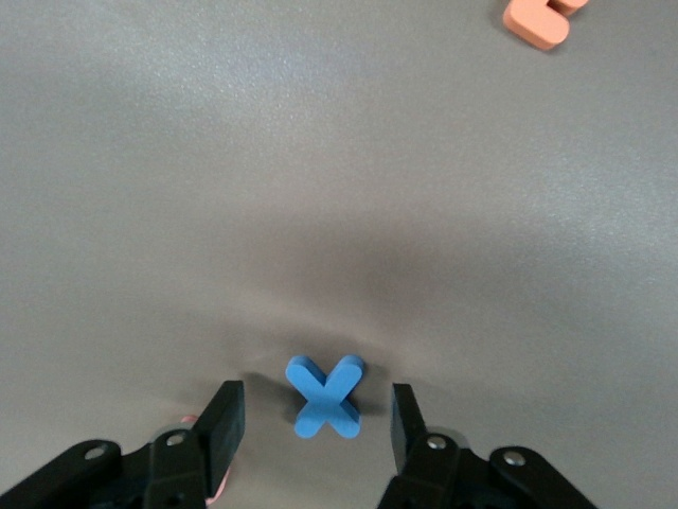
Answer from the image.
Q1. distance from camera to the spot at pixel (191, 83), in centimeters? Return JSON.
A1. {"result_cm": 14.0}

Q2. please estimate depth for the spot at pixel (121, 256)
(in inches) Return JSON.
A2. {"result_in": 6.0}

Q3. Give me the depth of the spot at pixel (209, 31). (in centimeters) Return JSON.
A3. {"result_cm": 13.6}

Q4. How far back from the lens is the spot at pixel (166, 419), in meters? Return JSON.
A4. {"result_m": 0.168}

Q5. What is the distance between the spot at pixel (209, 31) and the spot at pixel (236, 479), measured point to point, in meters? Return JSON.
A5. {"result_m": 0.174}

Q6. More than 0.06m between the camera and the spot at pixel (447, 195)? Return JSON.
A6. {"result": true}

